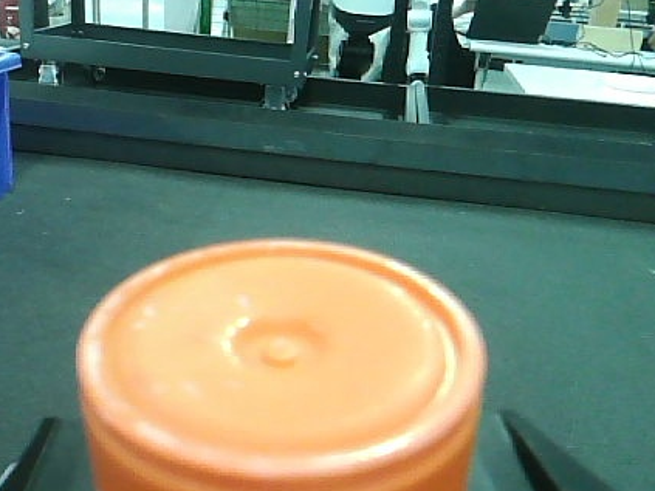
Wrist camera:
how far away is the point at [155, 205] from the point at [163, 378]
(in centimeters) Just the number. 90.6
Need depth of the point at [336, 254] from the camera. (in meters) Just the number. 0.106
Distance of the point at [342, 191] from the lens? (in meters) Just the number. 1.083
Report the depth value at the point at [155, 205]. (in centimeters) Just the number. 96.1
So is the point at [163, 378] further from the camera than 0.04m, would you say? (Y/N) Y.
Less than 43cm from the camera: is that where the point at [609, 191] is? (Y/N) N.
